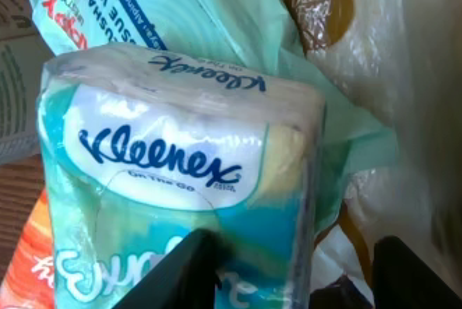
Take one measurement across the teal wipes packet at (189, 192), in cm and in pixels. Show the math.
True size ~ 5.6 cm
Edge pixels: (48, 191), (315, 194)
Size in the image = sqrt((315 - 48)**2 + (194 - 191)**2) = 267 px
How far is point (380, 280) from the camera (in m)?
0.088
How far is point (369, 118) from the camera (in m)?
0.110
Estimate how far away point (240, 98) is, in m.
0.089
